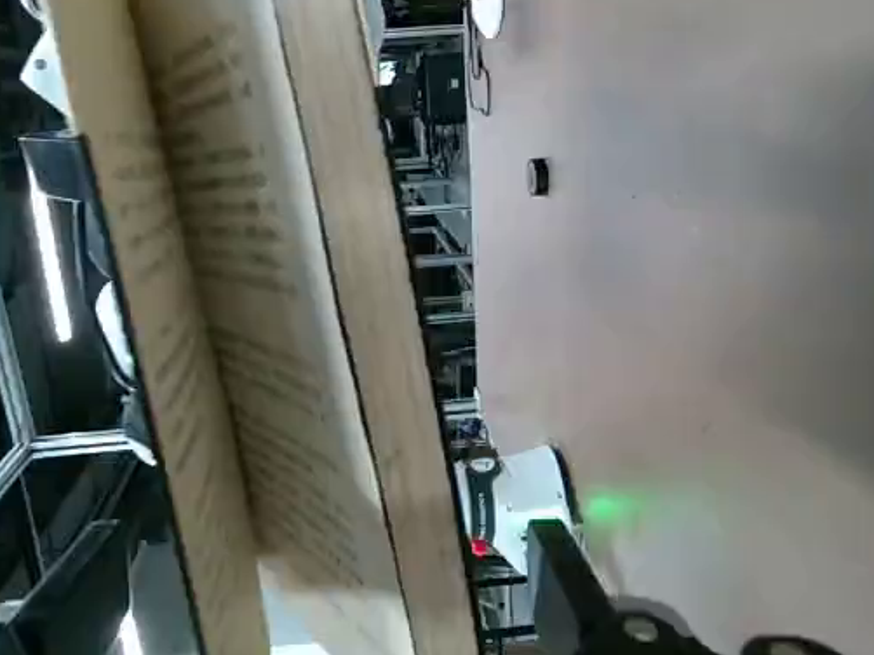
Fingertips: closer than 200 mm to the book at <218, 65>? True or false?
true

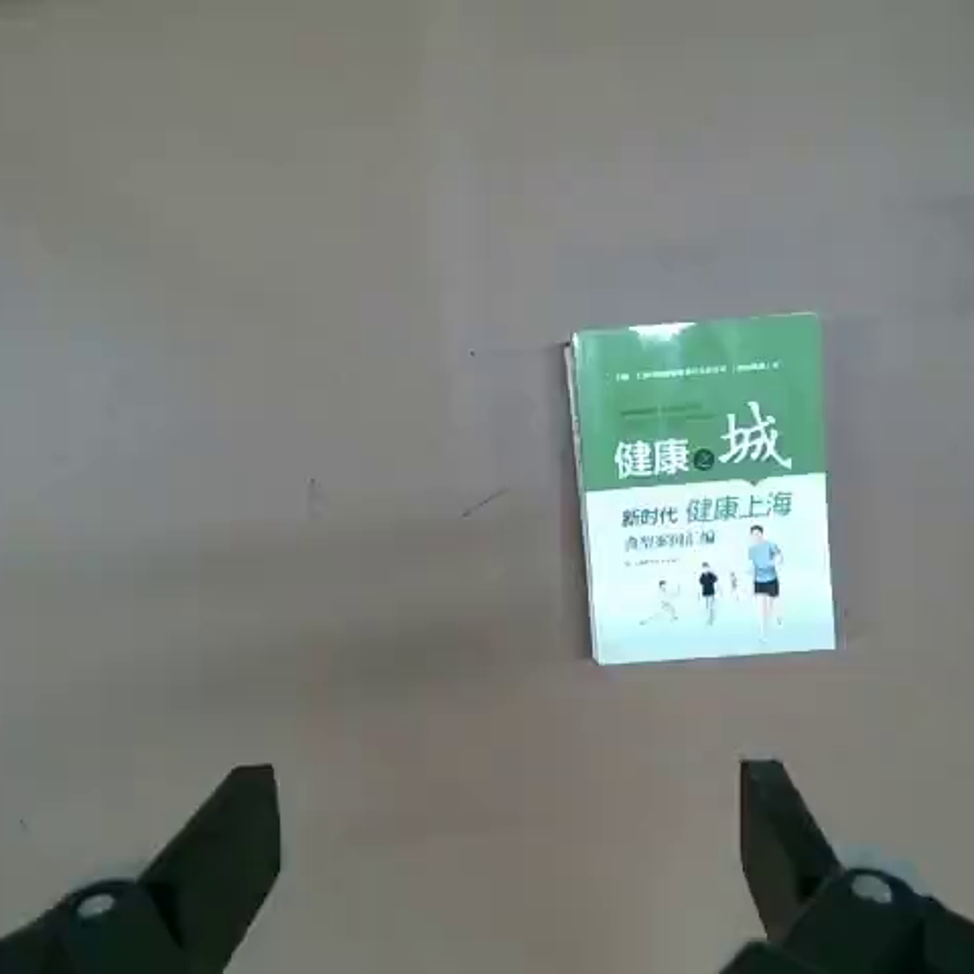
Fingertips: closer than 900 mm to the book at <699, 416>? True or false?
true

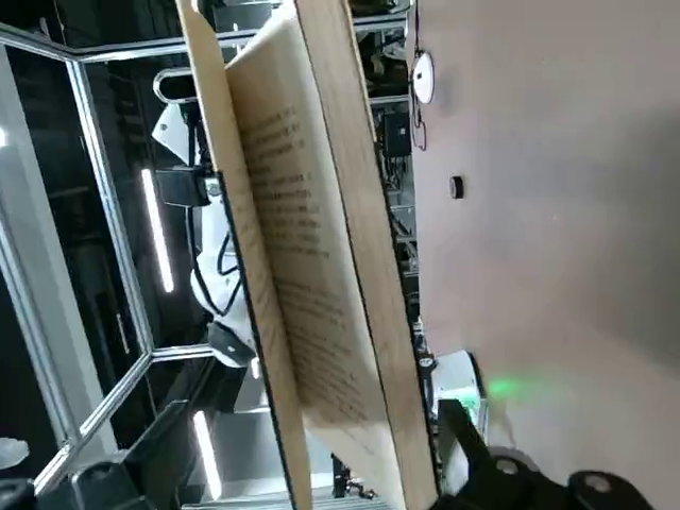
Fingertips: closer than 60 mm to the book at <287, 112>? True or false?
false

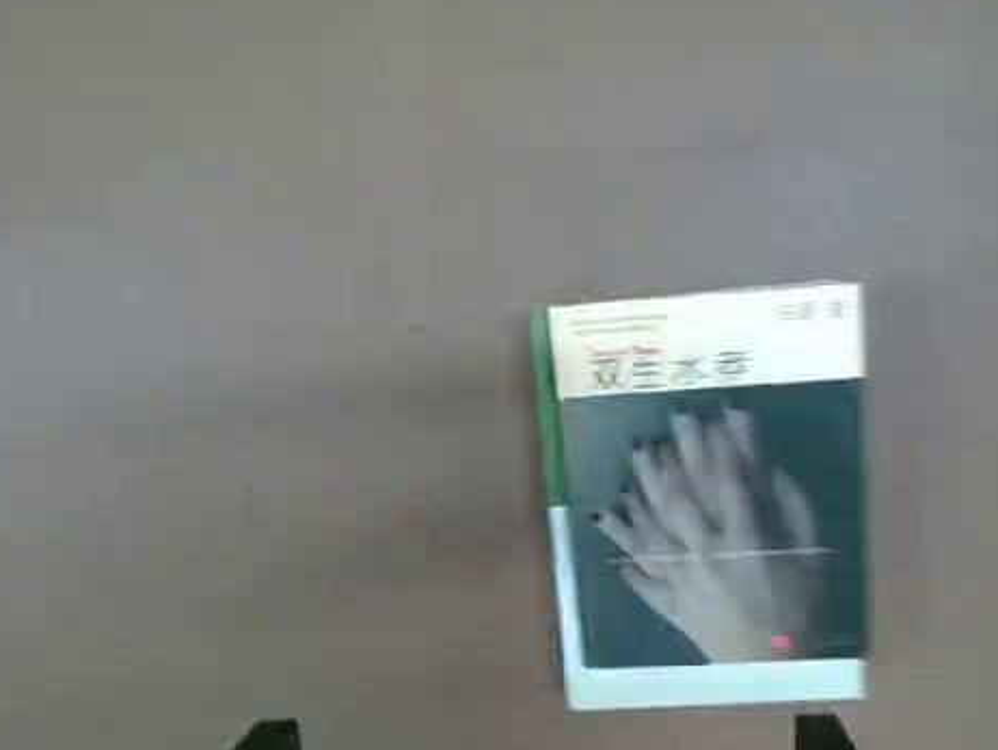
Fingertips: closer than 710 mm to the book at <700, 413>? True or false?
true

